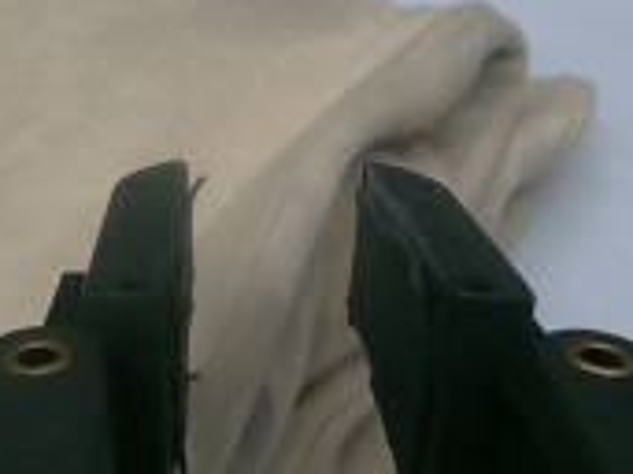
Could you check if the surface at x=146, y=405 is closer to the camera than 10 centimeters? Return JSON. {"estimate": true}
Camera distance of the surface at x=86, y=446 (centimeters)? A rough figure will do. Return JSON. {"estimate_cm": 6}
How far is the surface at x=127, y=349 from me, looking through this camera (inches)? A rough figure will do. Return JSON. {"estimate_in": 3}
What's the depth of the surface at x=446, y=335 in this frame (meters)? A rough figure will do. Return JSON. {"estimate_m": 0.08}
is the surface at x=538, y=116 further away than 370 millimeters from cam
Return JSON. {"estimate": false}
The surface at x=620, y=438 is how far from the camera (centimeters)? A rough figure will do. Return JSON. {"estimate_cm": 7}
